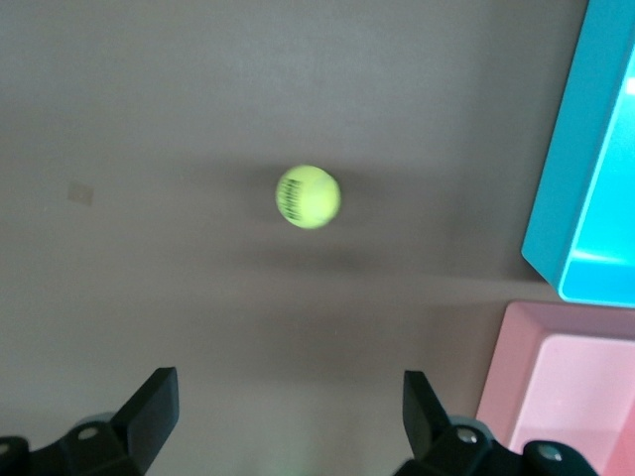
Let's figure out how wide the tennis ball is. Reply in plain English.
Best guess: 0.07 meters.
